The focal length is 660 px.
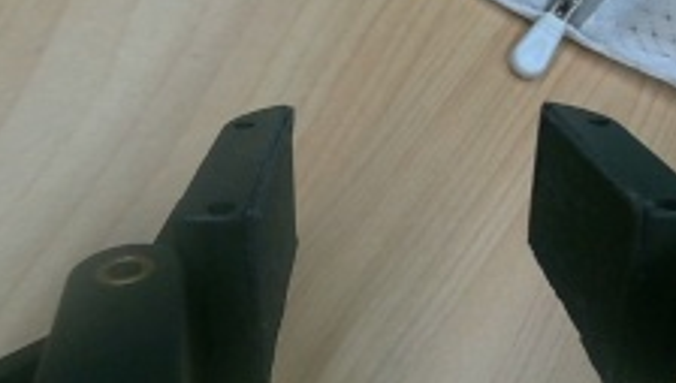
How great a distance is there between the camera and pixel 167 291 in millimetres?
72

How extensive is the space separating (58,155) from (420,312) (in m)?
0.09

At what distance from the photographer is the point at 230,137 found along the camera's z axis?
0.10 meters

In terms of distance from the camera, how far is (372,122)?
0.17 metres

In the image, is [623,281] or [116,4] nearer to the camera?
[623,281]

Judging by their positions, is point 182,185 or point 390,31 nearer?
point 182,185

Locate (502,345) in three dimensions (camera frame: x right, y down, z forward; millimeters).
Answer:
(40, 37, 158)

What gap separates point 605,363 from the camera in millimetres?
85

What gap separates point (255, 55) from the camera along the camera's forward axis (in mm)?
173

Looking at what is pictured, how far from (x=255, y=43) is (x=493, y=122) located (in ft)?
0.22

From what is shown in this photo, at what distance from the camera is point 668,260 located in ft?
0.25

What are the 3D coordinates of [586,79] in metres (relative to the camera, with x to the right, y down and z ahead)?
(0.073, -0.033, 0.188)

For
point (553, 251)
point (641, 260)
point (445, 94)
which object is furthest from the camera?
point (445, 94)

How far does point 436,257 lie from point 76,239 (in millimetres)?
84

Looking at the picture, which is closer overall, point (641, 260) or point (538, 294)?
point (641, 260)

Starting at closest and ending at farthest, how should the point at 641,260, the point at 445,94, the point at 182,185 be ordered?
the point at 641,260 → the point at 182,185 → the point at 445,94

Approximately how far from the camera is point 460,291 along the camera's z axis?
16.1 centimetres

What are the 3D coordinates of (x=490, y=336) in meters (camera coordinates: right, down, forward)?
(0.037, 0.035, 0.158)

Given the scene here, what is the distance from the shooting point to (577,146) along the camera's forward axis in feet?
0.30

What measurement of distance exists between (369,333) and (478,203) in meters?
0.04

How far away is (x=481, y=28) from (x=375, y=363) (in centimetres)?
10.0

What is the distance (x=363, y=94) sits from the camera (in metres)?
0.17
